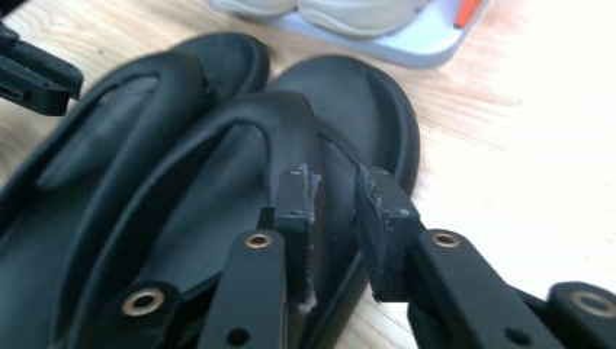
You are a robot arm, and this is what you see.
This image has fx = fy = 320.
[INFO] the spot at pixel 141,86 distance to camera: 0.186 m.
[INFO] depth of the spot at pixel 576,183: 0.155 m.
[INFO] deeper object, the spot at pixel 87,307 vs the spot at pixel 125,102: The spot at pixel 125,102.
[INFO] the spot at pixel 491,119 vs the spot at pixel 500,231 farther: The spot at pixel 491,119.
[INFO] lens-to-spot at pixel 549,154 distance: 0.164 m.
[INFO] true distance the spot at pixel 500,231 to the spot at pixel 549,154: 0.052 m.
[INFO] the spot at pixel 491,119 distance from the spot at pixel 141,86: 0.205 m.
